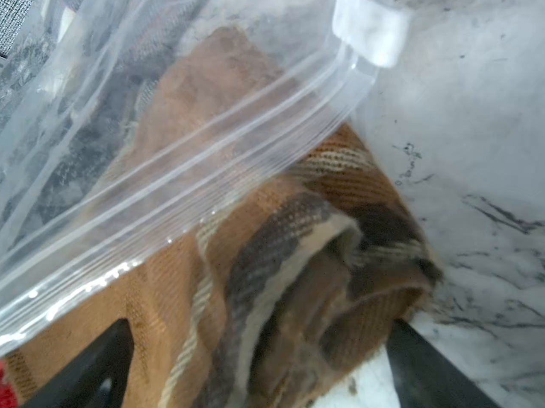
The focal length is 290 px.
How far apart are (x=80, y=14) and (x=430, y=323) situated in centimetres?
33.6

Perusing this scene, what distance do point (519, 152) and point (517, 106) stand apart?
16mm

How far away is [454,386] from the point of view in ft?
0.228

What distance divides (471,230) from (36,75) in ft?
1.331

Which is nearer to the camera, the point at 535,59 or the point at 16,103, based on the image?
the point at 535,59

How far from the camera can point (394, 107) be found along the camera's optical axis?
0.127 m

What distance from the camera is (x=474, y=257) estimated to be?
0.352ft

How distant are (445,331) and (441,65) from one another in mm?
98

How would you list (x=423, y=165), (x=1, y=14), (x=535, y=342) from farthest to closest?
1. (x=1, y=14)
2. (x=423, y=165)
3. (x=535, y=342)

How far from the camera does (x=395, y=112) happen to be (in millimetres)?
127

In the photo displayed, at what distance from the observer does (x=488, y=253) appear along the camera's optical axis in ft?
0.345

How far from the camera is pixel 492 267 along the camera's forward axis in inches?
4.10

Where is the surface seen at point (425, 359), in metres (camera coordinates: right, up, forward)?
(0.039, -0.037, 0.079)

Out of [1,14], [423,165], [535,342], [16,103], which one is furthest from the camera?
[1,14]

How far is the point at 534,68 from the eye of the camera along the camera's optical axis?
101 mm

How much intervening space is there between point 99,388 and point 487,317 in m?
0.123

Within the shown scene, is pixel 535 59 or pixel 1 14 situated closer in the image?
pixel 535 59

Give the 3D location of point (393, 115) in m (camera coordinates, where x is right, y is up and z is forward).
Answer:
(0.054, 0.037, 0.127)

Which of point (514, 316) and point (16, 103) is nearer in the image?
point (514, 316)

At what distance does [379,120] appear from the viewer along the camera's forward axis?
130 mm

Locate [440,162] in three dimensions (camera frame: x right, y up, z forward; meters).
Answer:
(0.067, 0.016, 0.115)

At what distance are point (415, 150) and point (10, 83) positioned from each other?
18.21 inches

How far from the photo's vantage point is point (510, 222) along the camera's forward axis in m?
0.102
